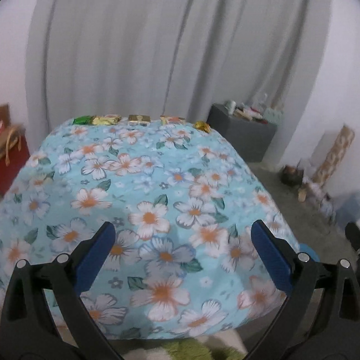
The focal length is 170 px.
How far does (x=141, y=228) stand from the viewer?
0.24 m

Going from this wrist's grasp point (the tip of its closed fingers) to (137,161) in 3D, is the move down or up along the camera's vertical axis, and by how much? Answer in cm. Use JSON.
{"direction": "up", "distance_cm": 7.5}

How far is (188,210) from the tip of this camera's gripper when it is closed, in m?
0.16

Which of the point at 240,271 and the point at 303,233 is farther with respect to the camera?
the point at 303,233

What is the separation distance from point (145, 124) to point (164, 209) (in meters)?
0.34

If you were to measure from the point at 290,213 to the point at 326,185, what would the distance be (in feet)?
2.52

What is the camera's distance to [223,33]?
81.0 cm

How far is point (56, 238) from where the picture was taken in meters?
0.19

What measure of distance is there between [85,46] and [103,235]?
1242mm

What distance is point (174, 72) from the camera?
1027 millimetres

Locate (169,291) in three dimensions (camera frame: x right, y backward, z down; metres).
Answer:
(-0.013, -0.171, 0.133)

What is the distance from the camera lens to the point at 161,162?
0.38m

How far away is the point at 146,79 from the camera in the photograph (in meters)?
1.00

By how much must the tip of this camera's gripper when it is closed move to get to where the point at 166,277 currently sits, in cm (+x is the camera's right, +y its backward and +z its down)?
(-2.0, -5.7, 8.8)

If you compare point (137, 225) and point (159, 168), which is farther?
point (159, 168)

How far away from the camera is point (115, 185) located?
11.65 inches

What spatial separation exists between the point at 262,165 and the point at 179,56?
124.5 centimetres

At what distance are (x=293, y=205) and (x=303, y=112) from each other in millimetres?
807

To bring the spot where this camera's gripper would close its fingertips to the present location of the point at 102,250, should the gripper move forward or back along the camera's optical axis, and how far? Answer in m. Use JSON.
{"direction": "back", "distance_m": 0.045}

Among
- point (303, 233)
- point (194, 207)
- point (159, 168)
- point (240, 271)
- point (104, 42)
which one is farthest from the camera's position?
point (303, 233)

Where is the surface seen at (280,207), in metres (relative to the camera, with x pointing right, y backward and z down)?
(0.751, -1.116, 0.207)

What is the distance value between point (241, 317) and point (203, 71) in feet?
4.32

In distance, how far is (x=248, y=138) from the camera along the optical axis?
1.29 meters

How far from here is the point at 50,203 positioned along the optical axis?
22.5cm

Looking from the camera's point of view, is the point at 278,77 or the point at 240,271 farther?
the point at 278,77

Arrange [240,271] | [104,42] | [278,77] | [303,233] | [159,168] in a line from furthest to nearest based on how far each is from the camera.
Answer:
[278,77] → [303,233] → [104,42] → [159,168] → [240,271]

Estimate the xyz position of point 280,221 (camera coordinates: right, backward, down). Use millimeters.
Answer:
(211, -310, 89)
